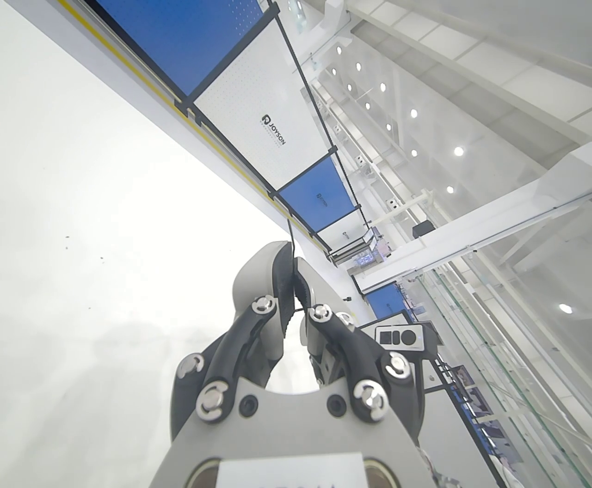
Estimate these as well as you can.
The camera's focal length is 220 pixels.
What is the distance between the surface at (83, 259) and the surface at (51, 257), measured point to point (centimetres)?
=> 2.0 centimetres
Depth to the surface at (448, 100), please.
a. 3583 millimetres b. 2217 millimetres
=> a
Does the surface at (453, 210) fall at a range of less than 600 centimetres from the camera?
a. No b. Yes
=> b
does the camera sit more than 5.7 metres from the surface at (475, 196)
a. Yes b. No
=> b
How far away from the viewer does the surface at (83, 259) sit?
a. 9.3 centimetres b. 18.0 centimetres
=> b
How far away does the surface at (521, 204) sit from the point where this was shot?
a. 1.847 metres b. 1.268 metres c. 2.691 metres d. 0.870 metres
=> c
